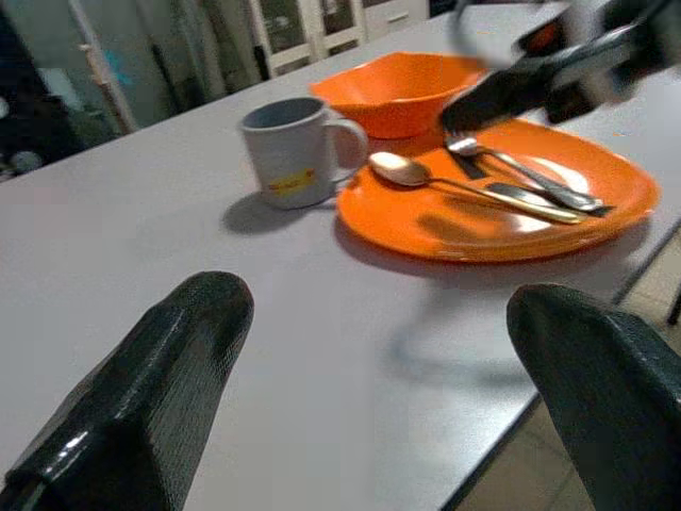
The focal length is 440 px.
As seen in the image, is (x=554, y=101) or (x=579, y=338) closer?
(x=579, y=338)

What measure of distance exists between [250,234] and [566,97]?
0.249 meters

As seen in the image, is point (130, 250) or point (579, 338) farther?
point (130, 250)

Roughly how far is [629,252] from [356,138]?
0.216 m

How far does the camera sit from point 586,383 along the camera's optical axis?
0.243 feet

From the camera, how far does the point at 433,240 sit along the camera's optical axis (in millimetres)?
311

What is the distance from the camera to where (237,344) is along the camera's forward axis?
0.314 ft

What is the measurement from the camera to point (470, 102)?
245 mm

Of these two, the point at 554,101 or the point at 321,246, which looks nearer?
the point at 554,101

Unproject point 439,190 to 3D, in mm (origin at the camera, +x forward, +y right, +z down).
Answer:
(363, 80, -55)

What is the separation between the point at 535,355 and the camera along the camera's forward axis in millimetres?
92

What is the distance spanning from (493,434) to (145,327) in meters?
0.173

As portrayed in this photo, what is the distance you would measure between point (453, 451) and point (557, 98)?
186 millimetres

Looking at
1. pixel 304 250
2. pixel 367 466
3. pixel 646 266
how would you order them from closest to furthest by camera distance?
pixel 367 466 < pixel 646 266 < pixel 304 250

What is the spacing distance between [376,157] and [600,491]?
0.348 metres

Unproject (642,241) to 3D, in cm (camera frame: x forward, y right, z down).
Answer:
(27.9, 19.4, -0.9)

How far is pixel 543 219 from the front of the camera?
308mm

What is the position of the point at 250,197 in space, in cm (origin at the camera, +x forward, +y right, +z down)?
(42.0, -9.1, -5.6)

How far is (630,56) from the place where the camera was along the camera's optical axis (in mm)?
208

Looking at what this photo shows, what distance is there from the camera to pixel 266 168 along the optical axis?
0.365 metres

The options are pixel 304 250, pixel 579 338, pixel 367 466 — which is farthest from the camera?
pixel 304 250

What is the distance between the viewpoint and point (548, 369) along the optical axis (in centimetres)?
8.8

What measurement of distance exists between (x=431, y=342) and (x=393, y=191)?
0.554 ft
